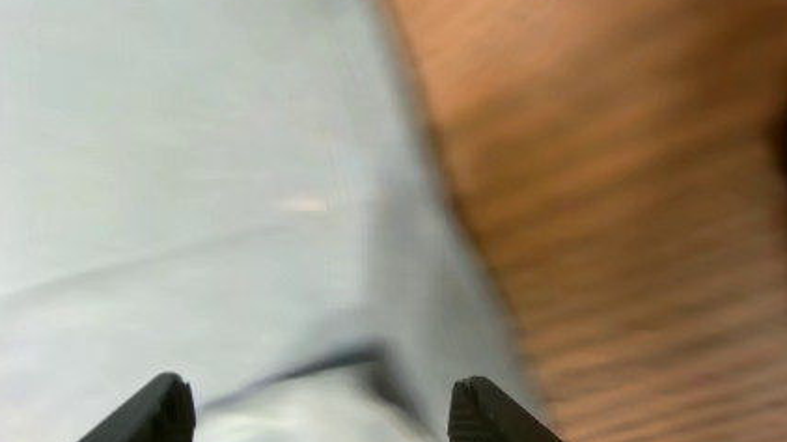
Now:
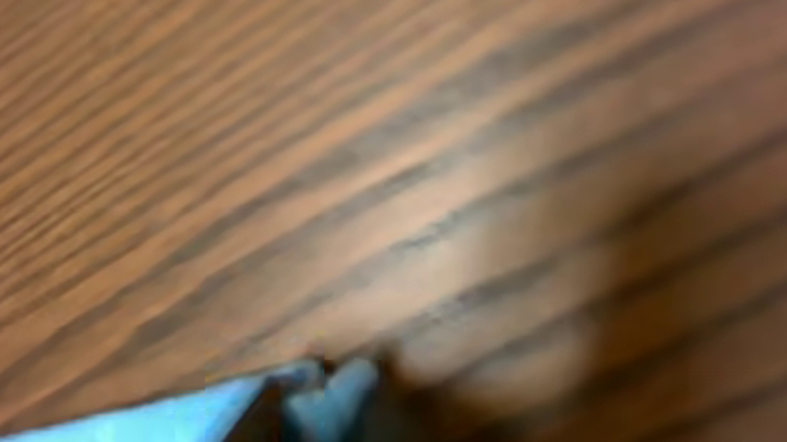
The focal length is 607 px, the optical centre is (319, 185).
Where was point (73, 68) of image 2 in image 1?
out of view
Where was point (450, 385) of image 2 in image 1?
moved
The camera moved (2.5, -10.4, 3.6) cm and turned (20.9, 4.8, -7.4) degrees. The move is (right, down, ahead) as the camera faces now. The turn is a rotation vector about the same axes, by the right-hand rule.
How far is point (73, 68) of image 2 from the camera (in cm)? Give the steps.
In image 1: out of view, so can't triangulate
Depth by eye ≈ 12.5 cm
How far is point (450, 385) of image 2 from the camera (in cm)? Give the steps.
In image 1: it moved, so can't triangulate
Depth by eye ≈ 9.4 cm
